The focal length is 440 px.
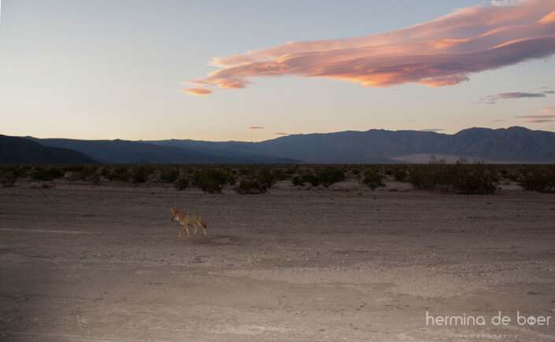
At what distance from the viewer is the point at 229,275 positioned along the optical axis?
802 cm

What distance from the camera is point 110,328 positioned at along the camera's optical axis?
551 centimetres

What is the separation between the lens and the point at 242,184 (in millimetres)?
28250

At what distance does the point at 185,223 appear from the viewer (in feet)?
37.2

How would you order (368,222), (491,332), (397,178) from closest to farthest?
(491,332)
(368,222)
(397,178)

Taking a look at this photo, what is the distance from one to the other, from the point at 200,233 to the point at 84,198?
14079 mm

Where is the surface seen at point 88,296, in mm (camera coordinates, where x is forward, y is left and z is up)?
(6758, 2930, -1953)

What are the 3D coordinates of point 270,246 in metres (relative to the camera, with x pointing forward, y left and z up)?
(10.83, 0.18, -1.88)

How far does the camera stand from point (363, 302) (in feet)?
21.3

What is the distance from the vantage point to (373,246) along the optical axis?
10914mm

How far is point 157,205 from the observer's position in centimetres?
2094

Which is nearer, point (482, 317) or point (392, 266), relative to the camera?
point (482, 317)

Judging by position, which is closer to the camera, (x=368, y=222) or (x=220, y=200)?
(x=368, y=222)

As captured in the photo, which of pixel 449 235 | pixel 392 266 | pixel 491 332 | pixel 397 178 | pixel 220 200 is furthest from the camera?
pixel 397 178

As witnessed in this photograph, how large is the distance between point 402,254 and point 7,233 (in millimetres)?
10953

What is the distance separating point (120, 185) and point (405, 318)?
3436 cm

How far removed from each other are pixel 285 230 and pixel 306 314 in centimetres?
750

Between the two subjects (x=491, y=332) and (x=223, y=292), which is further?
(x=223, y=292)

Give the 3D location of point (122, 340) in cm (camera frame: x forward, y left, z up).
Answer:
(515, 183, -201)

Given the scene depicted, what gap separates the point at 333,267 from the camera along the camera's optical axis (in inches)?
340

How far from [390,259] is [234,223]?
6827 mm

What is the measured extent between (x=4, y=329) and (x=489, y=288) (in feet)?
23.4

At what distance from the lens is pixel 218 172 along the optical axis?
1405 inches
